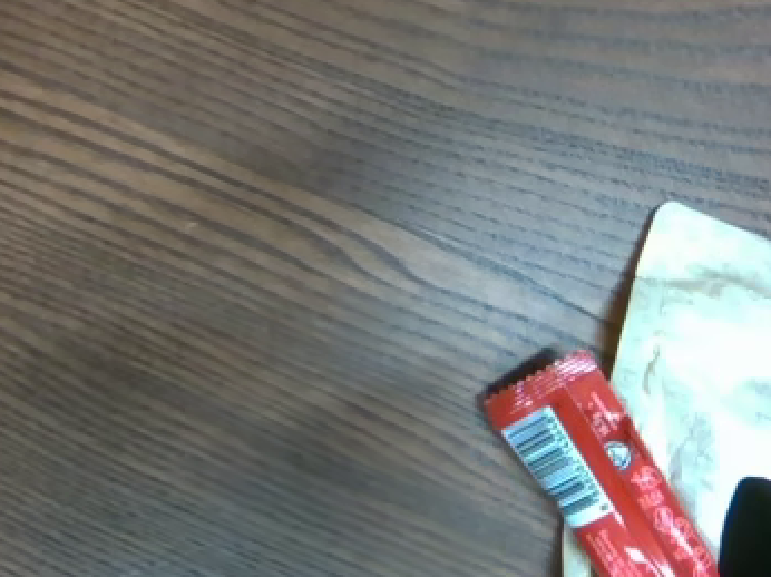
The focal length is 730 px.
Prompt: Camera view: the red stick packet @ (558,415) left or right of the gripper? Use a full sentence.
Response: In the photo, the red stick packet @ (558,415) is found to the right of the gripper.

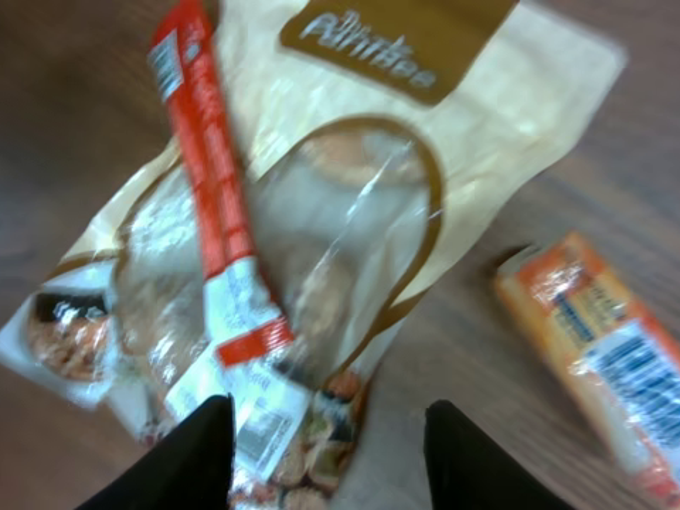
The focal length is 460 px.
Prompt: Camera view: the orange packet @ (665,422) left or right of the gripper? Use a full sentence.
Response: In the photo, the orange packet @ (665,422) is found to the right of the gripper.

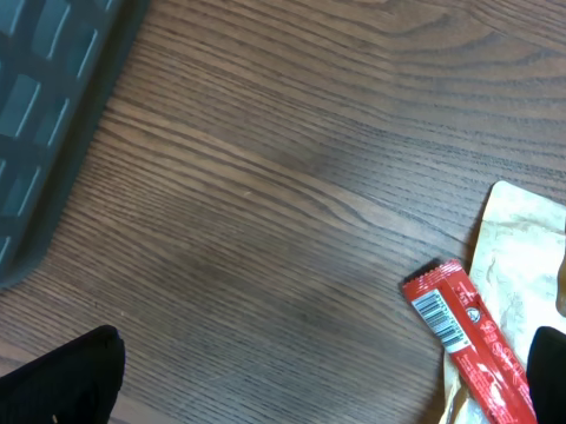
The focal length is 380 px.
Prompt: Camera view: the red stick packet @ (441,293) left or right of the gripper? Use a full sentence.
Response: In the photo, the red stick packet @ (441,293) is found to the right of the gripper.

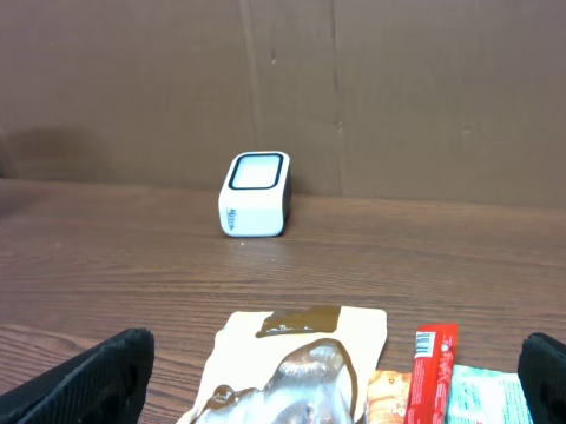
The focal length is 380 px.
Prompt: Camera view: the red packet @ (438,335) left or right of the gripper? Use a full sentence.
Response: In the photo, the red packet @ (438,335) is found to the right of the gripper.

